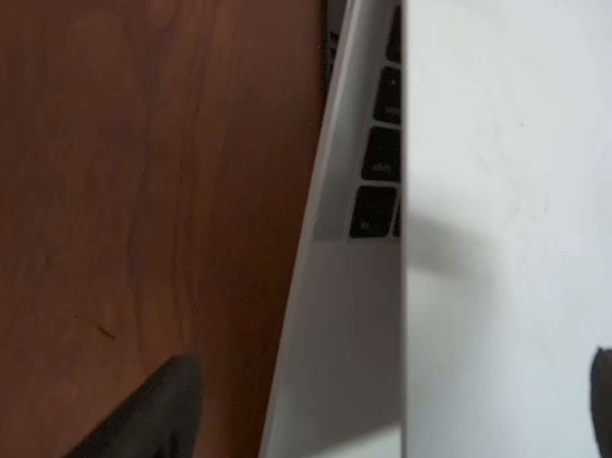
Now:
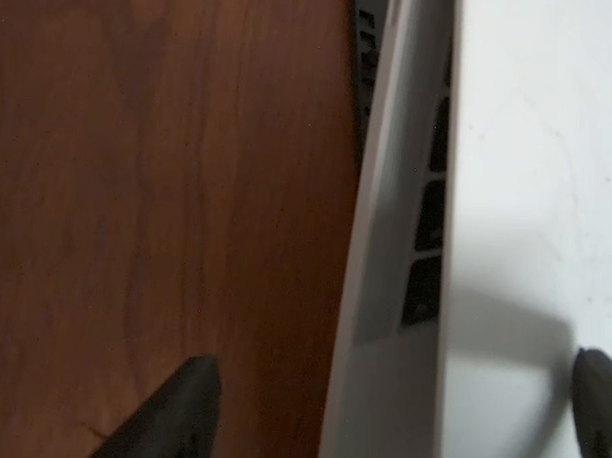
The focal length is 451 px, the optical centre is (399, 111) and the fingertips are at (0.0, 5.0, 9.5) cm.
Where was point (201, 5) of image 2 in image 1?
[201, 16]
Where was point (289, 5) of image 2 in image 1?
[272, 23]
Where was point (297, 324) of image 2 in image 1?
[266, 271]
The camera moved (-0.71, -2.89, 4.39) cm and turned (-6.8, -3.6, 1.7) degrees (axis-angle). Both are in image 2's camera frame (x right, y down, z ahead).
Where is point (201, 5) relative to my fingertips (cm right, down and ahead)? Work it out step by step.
In image 1: (201, 16)
Lens distortion: small
With the camera's turn undone = (201, 16) rotated by (6.8, 3.6, -1.7) degrees = (225, -33)
Disparity in y = -33 − 5 = -38 px
Pixels from centre = -33 − 111 = -144 px
Depth = (focal length × move down − pixels from centre × move ahead) / disparity = (451 × (-2.89) − (-144) × 4.39) / (-38) = (-1303.39 − (-632.16)) / (-38) = -671.23 / (-38) = 17.7 cm
Right of the camera ≈ -7.7 cm
Down from the camera ≈ -3.9 cm
From the fingertips = (right, down, depth) − fingertips = (-7.7, -3.9, 17.7) − (0.0, 5.0, 9.5) = (-7.7, -8.9, 8.2) cm
Between the fingers? no
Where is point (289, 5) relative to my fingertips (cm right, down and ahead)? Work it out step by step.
In image 1: (272, 23)
Lens distortion: small
With the camera's turn undone = (272, 23) rotated by (6.8, 3.6, -1.7) degrees = (295, -29)
Disparity in y = -29 − 5 = -34 px
Pixels from centre = -29 − 111 = -140 px
Depth = (focal length × move down − pixels from centre × move ahead) / disparity = (451 × (-2.89) − (-140) × 4.39) / (-34) = (-1303.39 − (-614.6)) / (-34) = -688.79 / (-34) = 20.3 cm
Right of the camera ≈ -4.9 cm
Down from the camera ≈ -4.4 cm
From the fingertips = (right, down, depth) − fingertips = (-4.9, -4.4, 20.3) − (0.0, 5.0, 9.5) = (-4.9, -9.4, 10.8) cm
Between the fingers? no
